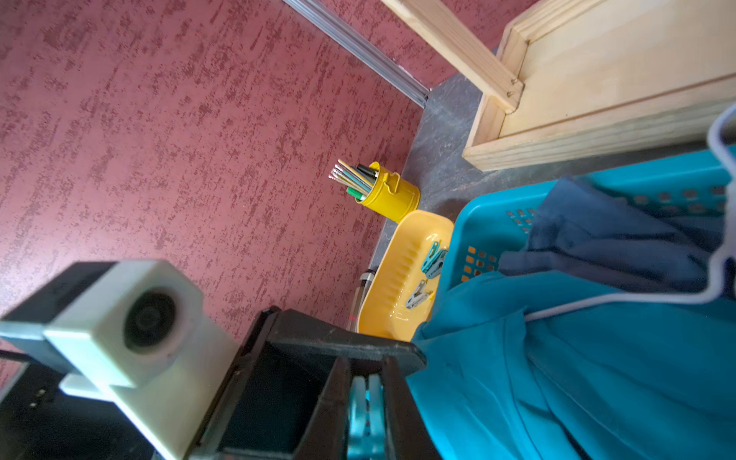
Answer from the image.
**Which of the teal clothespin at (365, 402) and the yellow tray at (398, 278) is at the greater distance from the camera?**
the yellow tray

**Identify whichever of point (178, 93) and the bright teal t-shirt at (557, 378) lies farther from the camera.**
point (178, 93)

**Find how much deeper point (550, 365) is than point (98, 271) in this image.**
0.045 m

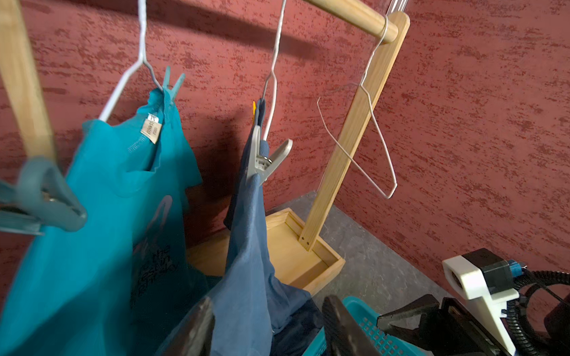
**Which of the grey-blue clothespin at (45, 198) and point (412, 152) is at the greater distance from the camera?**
point (412, 152)

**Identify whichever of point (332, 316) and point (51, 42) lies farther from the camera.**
point (51, 42)

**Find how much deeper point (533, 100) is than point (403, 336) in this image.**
0.283 m

